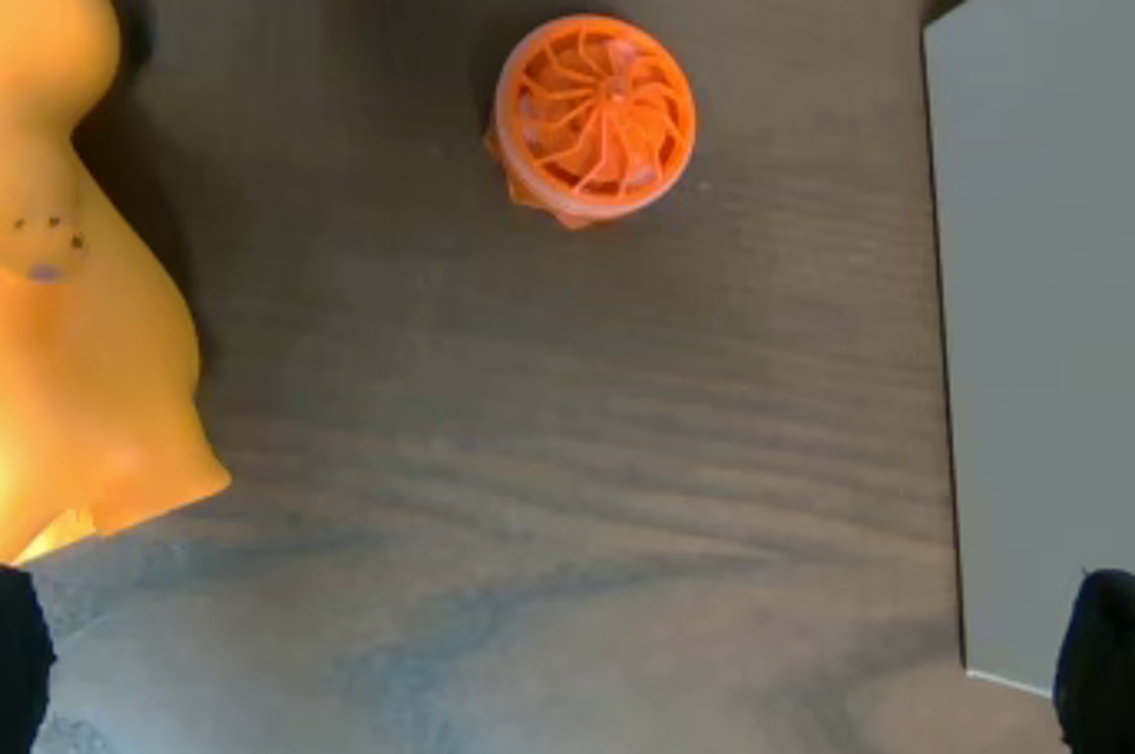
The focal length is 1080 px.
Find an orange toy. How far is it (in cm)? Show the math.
Position in the image: (590, 133)
Edge pixels: (590, 18), (590, 223)
Size in pixels = 223 - 18 = 205 px
True size ≈ 5.3 cm
Depth = focal length × true size / size in pixels = 1080 × 5.3 / 205 = 27.9 cm
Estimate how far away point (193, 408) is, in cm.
21.0
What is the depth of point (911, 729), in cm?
28.3
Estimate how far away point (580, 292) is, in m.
0.284
